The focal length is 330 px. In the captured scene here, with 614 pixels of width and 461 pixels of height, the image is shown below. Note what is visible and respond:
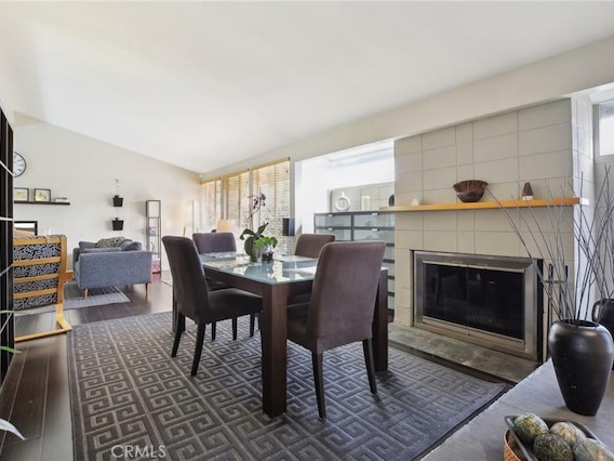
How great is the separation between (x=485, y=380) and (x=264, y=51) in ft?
10.3

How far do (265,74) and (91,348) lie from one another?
3002 millimetres

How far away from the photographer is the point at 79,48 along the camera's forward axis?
3.57 m

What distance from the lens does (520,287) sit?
2822mm

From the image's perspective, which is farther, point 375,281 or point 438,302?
point 438,302

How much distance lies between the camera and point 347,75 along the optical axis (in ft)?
9.98

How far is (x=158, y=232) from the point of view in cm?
776

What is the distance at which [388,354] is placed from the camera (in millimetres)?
2771

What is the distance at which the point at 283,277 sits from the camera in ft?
6.84

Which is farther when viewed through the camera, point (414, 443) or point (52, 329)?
point (52, 329)

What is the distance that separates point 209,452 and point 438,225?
2.71 metres

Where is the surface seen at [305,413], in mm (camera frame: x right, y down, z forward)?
(-10, 1045, 1890)

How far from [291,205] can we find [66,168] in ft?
16.9

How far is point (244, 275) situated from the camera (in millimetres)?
2132

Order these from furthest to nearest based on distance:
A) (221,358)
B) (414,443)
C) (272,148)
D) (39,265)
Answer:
(272,148) > (39,265) > (221,358) > (414,443)

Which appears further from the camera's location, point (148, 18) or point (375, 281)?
point (148, 18)

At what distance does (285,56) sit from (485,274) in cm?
265

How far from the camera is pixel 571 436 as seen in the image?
2.75ft

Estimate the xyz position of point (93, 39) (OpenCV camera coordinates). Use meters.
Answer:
(-2.19, -1.96, 3.35)

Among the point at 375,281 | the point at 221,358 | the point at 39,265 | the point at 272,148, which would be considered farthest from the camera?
the point at 272,148

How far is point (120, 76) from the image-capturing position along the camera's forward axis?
13.2 ft

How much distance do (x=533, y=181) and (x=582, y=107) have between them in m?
0.66

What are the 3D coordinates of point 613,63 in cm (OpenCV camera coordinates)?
(201, -110, 222)
